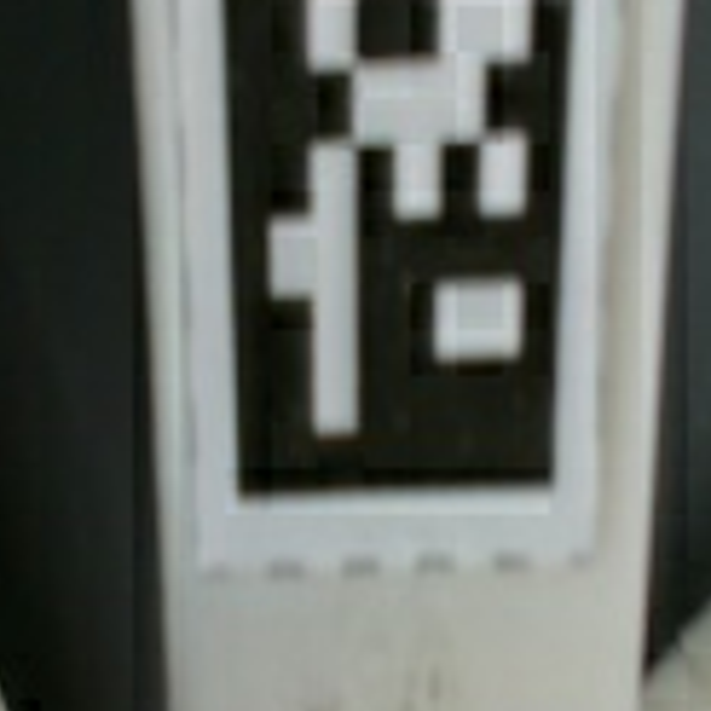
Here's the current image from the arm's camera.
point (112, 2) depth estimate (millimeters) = 210
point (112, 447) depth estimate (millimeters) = 217
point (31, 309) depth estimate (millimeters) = 212
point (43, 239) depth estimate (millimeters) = 211
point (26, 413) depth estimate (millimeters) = 213
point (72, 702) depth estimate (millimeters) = 219
